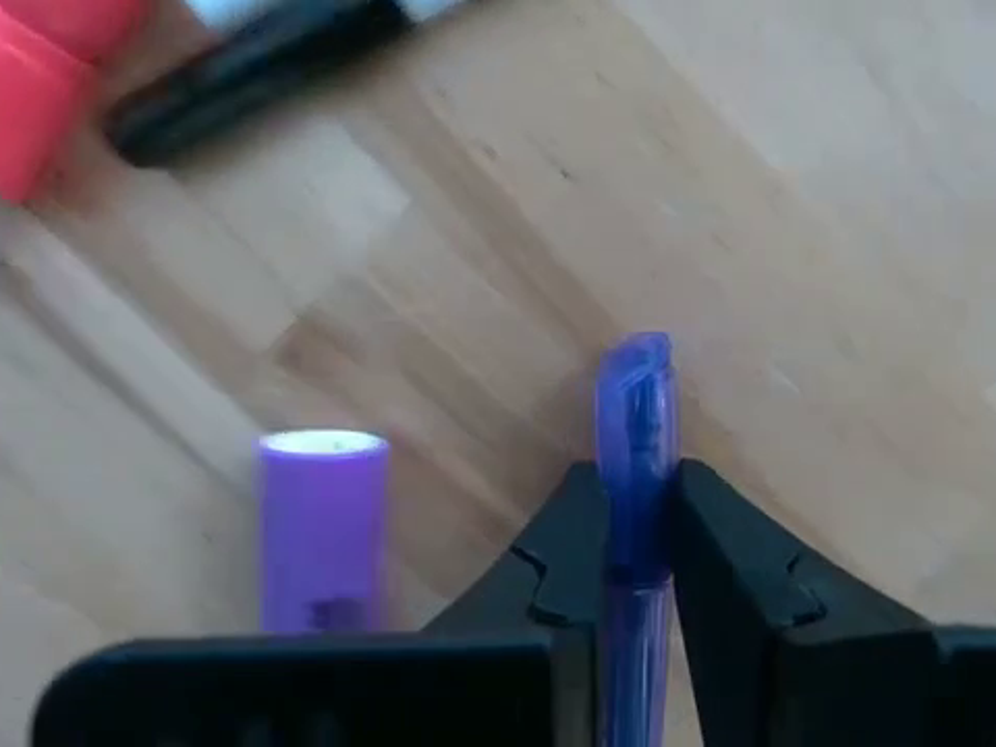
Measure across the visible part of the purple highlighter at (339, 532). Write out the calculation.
Actual size ≈ 1.5 cm
Endpoints: (262, 532), (382, 532)
Apparent size = 382 - 262 = 120 px
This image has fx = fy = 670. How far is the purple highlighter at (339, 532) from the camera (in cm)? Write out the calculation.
Distance = focal length × actual size / apparent size = 670 × 1.5 / 120 = 8.4 cm
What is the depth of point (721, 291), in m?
0.106
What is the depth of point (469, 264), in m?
0.103
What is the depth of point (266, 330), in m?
0.101
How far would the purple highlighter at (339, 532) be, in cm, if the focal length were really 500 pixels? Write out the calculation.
Distance = focal length × actual size / apparent size = 500 × 1.5 / 120 = 6.2 cm
